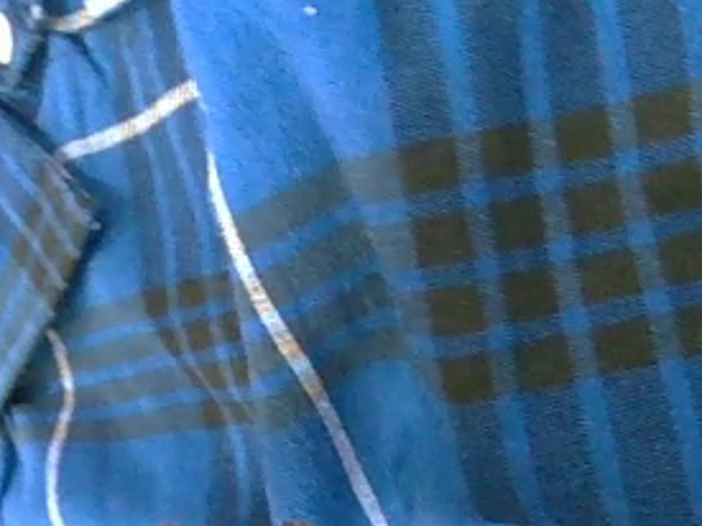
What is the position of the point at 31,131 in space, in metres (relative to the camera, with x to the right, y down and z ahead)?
(-0.076, -0.031, 0.240)

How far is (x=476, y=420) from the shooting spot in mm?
139

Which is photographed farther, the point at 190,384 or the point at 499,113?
the point at 190,384

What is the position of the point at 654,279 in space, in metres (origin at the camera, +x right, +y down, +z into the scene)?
(0.038, 0.003, 0.132)

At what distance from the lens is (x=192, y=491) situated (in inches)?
8.34

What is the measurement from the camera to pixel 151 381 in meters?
0.218

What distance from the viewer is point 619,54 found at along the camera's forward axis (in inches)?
5.15

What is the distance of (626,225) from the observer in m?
0.132

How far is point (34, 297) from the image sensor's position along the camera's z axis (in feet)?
0.778

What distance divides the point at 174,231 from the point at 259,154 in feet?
0.219

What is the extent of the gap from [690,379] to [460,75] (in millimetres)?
48

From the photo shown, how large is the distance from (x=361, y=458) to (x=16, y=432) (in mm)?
120

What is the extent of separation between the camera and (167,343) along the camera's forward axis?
0.214 m

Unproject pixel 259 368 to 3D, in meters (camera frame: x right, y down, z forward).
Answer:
(-0.015, 0.017, 0.161)

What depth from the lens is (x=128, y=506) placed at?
221mm

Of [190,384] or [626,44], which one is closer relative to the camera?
[626,44]

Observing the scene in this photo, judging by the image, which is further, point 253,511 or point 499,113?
point 253,511

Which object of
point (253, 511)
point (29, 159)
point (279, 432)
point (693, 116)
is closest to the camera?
point (693, 116)

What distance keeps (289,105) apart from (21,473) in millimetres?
143

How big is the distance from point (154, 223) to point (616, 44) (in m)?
0.114

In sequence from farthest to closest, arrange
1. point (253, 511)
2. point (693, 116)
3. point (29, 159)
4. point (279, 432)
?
point (29, 159), point (253, 511), point (279, 432), point (693, 116)

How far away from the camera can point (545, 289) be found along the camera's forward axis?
0.133 meters
